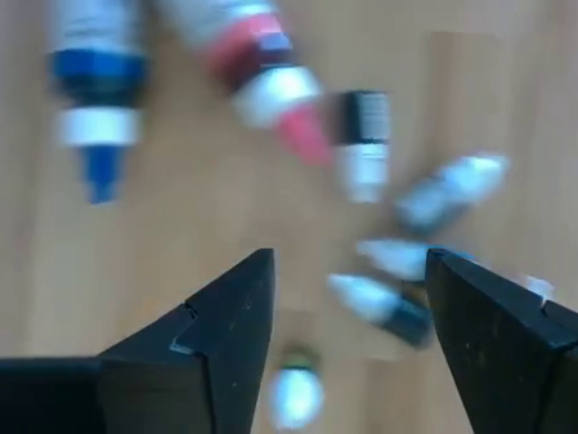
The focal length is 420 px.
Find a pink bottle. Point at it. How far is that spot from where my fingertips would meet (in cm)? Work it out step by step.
Where the fingertips would meet: at (360, 273), depth ≈ 10.9 cm
Pink bottle: at (216, 4), depth ≈ 15.7 cm
Forward = object depth - fingertip depth = 15.7 - 10.9 = 4.8 cm
Right of the fingertips ≈ -4.9 cm
Down from the fingertips ≈ -9.3 cm
Straight-line distance = √(forward² + right² + down²) = √(4.8² + (-4.9)² + (-9.3)²) = 11.6 cm
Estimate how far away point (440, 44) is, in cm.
18.8
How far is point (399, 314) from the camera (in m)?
0.178
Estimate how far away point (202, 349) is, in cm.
6.1
